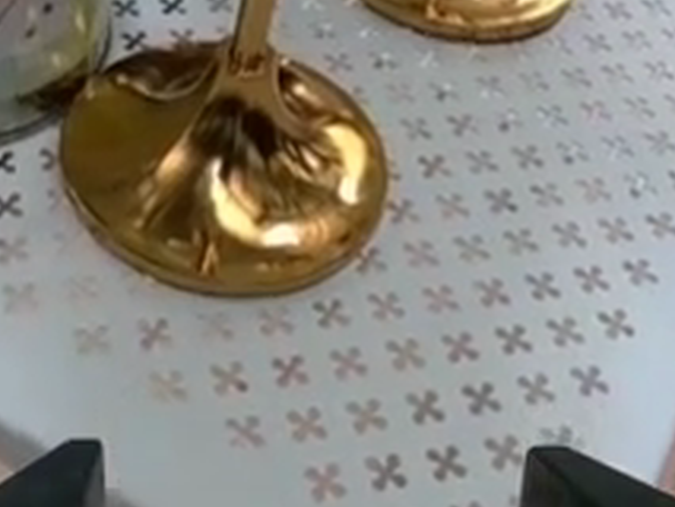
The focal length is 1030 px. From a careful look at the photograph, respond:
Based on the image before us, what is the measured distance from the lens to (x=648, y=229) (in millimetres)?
229

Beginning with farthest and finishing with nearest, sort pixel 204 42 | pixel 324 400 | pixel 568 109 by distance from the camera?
pixel 568 109 → pixel 204 42 → pixel 324 400

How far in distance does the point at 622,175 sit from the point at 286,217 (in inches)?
3.28

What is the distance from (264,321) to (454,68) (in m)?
0.091

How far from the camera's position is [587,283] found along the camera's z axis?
8.49 inches

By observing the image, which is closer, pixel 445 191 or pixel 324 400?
pixel 324 400

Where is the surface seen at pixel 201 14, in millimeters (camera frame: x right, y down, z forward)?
(-33, -57, 249)

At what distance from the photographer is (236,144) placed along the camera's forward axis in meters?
0.200

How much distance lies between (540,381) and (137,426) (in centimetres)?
7.6

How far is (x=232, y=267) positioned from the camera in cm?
19.4

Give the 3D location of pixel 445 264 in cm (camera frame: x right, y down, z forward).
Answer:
(2.1, 0.3, 21.1)

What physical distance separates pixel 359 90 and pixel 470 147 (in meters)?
0.029

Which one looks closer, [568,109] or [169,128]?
[169,128]

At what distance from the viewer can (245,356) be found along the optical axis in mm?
187

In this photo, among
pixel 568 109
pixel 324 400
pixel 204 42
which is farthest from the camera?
pixel 568 109

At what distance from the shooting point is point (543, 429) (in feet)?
0.625

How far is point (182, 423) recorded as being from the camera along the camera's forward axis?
6.93 inches

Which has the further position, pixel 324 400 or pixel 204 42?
pixel 204 42

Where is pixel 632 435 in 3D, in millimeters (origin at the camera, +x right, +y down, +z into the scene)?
(54, 34, 194)

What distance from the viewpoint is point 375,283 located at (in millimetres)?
204

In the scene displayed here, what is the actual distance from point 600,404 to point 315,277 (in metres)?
0.059

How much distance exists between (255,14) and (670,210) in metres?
0.104

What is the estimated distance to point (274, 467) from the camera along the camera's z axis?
0.572 ft
